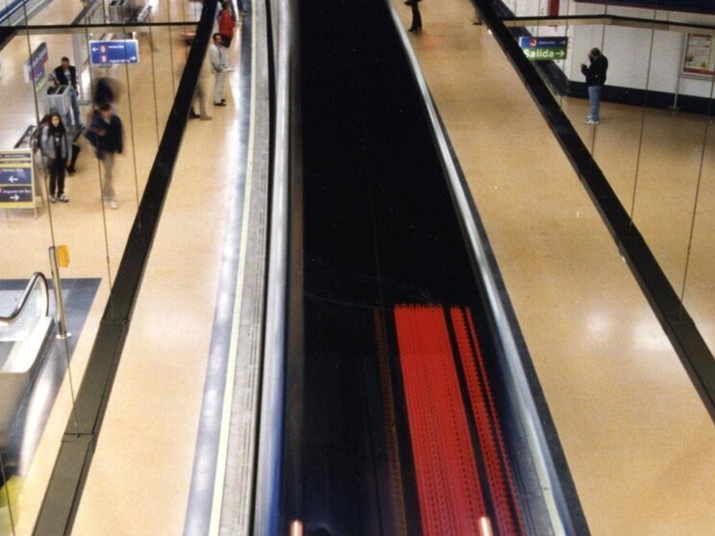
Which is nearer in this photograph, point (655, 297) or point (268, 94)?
point (655, 297)

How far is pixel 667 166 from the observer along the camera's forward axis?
14037 millimetres

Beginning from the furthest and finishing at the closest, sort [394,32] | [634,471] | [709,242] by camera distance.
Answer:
[394,32]
[709,242]
[634,471]

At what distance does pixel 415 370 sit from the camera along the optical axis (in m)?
9.12

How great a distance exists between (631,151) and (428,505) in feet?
27.7

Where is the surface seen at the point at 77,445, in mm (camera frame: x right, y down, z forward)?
(-1067, 675, 4061)

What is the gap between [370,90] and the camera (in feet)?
54.1

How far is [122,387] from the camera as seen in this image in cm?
899

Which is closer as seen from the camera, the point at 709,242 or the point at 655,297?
the point at 655,297

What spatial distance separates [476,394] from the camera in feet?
28.6

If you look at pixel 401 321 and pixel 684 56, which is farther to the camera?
pixel 684 56

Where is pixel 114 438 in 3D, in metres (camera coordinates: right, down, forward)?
(-1.89, 1.33, 8.31)

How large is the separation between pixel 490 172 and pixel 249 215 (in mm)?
3437

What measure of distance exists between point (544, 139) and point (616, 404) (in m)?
6.97

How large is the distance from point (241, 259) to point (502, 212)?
3299 mm

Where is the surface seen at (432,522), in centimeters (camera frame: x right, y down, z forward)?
(50, 169, 713)

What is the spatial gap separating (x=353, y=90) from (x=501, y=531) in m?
10.5

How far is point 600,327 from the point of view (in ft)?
33.0

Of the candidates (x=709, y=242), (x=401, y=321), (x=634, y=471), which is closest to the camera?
(x=634, y=471)

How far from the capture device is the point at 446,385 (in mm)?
8920

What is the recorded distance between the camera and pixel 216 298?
10.5m

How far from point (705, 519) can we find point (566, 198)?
20.2ft

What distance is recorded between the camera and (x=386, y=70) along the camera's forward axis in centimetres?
1720
